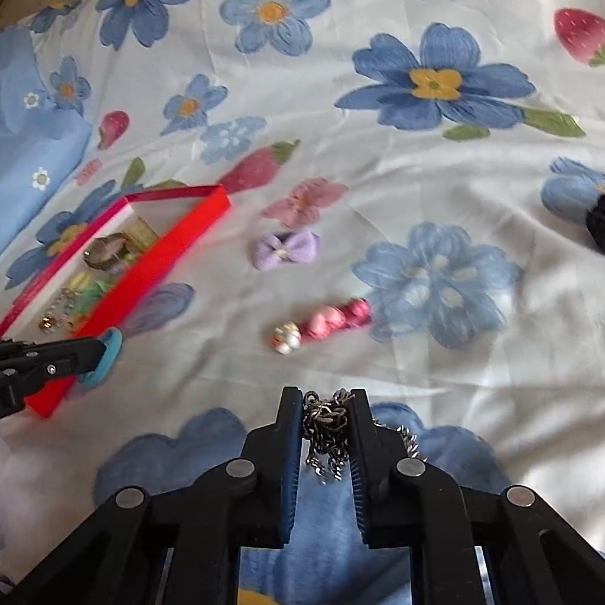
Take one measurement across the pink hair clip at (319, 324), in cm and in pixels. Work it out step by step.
Actual size ~ 6.1 cm
Edges: (270, 342), (370, 307)
Size in pixels = sqrt((370 - 270)**2 + (342 - 307)**2) = 106 px
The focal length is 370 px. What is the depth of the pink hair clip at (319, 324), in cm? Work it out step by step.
Depth = focal length * actual size / size in pixels = 370 * 6.1 / 106 = 21.3 cm
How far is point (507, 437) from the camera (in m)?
0.139
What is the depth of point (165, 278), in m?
0.312
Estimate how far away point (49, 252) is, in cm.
46.6
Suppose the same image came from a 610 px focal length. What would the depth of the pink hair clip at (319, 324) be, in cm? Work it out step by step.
Depth = focal length * actual size / size in pixels = 610 * 6.1 / 106 = 35.1 cm
